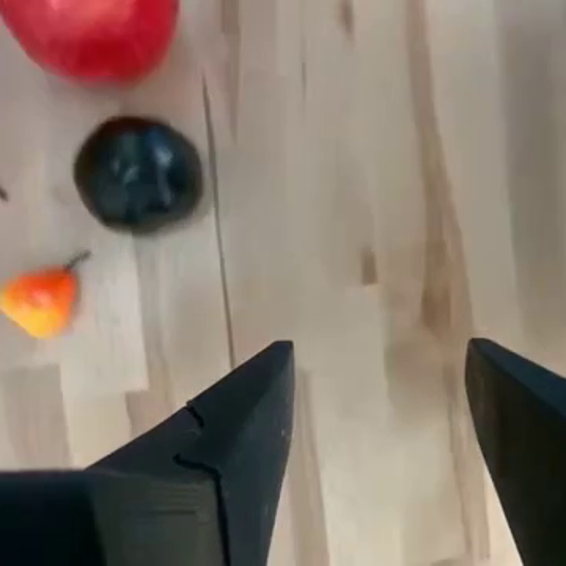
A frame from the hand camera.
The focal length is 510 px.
The forward offset of the red tomato-like fruit @ column 96, row 40 from the gripper's fingertips along the approach axis is 13.5 cm.
Measured left/right from the fingertips, the red tomato-like fruit @ column 96, row 40 sits 11.2 cm left.
